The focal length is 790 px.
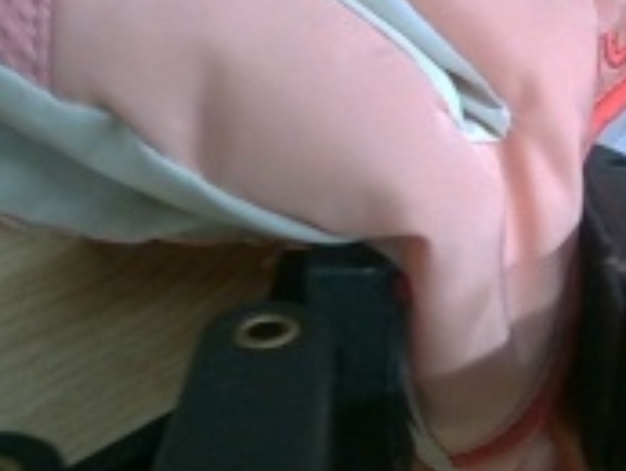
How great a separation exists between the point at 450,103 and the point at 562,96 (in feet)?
0.04

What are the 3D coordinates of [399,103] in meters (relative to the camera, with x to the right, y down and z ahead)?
(0.008, -0.012, 0.071)

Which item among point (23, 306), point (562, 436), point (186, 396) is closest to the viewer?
point (186, 396)

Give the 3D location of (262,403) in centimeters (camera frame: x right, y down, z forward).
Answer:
(-0.4, 1.3, 6.3)

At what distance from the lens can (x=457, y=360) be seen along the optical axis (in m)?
0.08

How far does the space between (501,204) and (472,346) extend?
0.050 ft

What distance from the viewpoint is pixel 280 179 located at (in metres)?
0.07

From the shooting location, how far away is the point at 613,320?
72 mm

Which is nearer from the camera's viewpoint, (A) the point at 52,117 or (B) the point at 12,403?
(A) the point at 52,117

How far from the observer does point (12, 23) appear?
0.216 ft

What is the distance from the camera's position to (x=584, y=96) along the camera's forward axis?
78mm

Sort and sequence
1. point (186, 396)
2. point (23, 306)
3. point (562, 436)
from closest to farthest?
point (186, 396)
point (562, 436)
point (23, 306)

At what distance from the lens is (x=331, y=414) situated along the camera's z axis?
6.2cm

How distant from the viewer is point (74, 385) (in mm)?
110

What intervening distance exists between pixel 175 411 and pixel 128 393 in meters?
0.05

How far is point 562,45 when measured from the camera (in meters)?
0.07

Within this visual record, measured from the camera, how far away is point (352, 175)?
7.2 cm

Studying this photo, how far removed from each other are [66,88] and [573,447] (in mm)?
63

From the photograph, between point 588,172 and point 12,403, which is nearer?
point 588,172

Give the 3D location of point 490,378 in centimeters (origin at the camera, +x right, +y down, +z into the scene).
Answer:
(1.9, 1.5, 8.4)

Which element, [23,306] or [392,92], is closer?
[392,92]
